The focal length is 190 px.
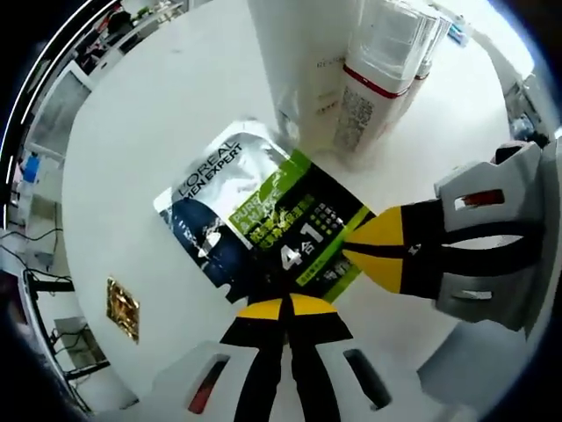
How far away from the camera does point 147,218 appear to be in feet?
0.470

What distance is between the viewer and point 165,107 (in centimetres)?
17.4

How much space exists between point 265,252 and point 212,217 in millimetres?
48

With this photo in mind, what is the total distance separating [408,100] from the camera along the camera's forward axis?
2.86 inches

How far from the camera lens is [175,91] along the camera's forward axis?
179 millimetres

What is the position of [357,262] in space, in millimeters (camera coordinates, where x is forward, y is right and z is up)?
(104, 45, -31)

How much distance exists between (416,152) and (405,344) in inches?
6.59

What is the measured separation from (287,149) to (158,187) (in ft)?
0.413

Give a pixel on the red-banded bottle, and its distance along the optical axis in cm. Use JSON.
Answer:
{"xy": [373, 83], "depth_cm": 5.5}

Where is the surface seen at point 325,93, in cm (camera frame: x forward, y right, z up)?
(7.4, 1.9, 5.6)

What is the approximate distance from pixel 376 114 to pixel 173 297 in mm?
189

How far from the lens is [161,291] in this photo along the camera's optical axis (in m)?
0.128

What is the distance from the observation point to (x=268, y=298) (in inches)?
4.66

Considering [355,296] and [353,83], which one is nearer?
[353,83]

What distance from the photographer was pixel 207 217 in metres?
0.132

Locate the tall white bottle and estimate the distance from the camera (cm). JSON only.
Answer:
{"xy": [304, 61], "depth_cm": 5.8}

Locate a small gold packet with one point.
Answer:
(122,309)

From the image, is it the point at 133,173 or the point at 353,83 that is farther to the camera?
the point at 133,173

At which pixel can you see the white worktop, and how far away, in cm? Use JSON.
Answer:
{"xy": [158, 123], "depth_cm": 16.8}

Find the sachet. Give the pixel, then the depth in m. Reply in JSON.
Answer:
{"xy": [264, 231], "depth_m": 0.127}

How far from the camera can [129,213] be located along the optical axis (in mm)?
147
